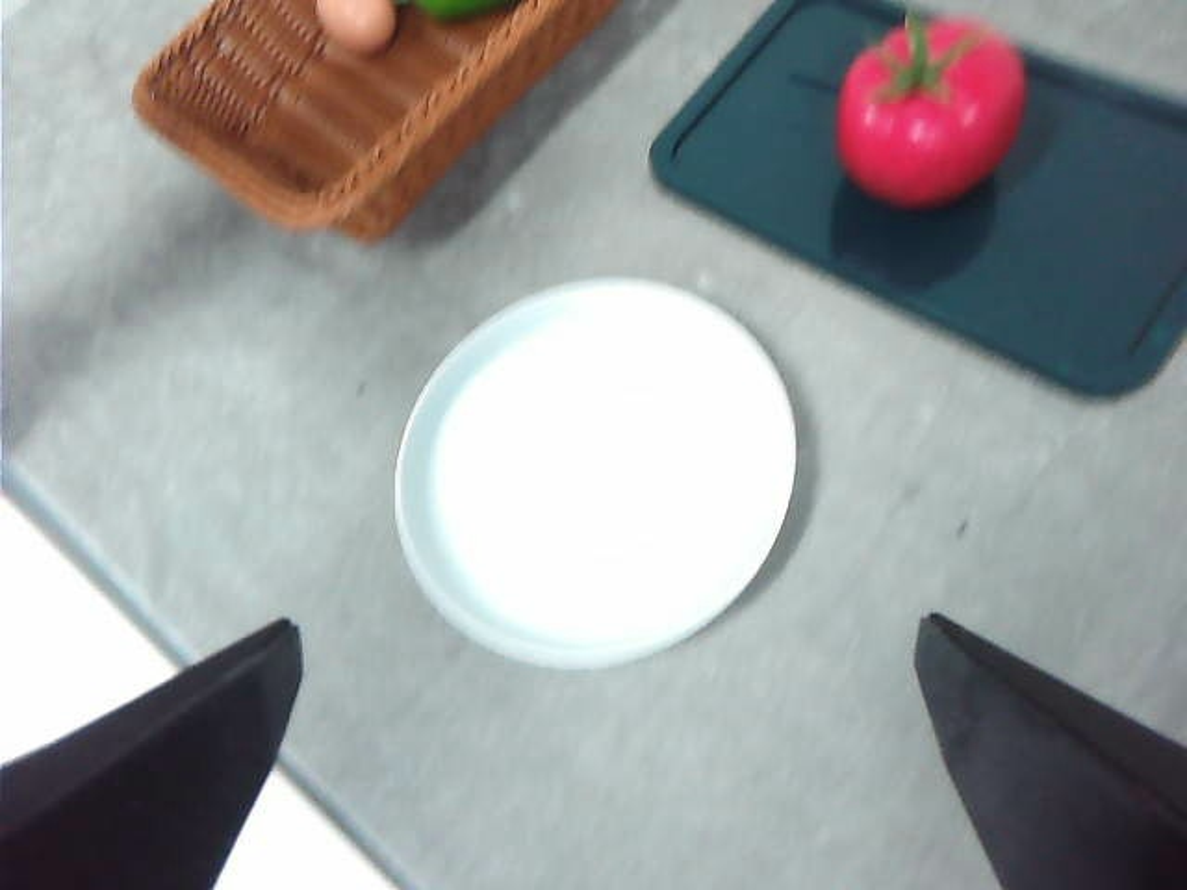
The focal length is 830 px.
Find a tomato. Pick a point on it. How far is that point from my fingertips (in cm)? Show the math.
Where the fingertips would meet: pixel (614, 643), depth: about 12.3 cm
Tomato: pixel (930, 108), depth: about 35.6 cm
Ahead = object depth - fingertip depth = 35.6 - 12.3 = 23.3 cm
Right of the fingertips: about 13.5 cm
Down from the fingertips: about -17.1 cm
Straight-line distance = sqrt(ahead^2 + right^2 + down^2) = sqrt(23.3^2 + 13.5^2 + (-17.1)^2) = 31.9 cm
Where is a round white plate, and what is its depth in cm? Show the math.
Location: (598, 468)
Edges: (395, 474), (794, 474)
Size in pixels = 794 - 395 = 399 px
True size: about 18.5 cm
Depth = focal length * true size / size in pixels = 830 * 18.5 / 399 = 38.5 cm
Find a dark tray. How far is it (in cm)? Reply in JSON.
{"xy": [1039, 279], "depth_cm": 38.0}
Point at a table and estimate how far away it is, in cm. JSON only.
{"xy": [223, 390], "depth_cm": 46.5}
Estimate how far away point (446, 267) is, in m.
0.46
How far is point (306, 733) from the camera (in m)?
0.38
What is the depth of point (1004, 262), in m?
0.39
